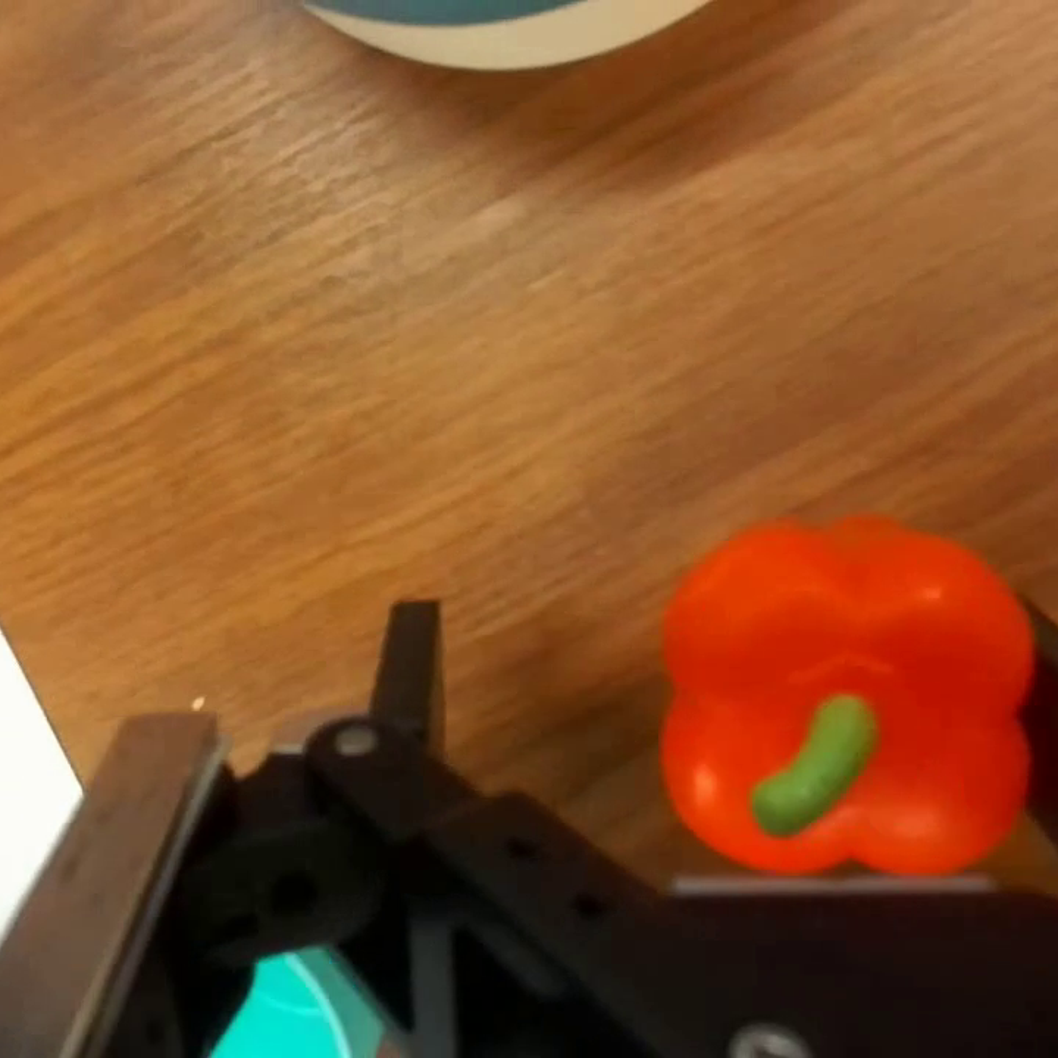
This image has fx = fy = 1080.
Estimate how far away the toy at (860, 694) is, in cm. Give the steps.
Actual size ≈ 4.2 cm
Opposite edges: (675, 692), (1023, 696)
Size in pixels = √((1023 - 675)² + (696 - 692)²) = 348 px
Distance from the camera = focal length · actual size / size in pixels = 1080 · 4.2 / 348 = 13.0 cm
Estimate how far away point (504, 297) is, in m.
0.195
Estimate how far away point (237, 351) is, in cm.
20.7
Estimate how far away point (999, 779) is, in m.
0.130
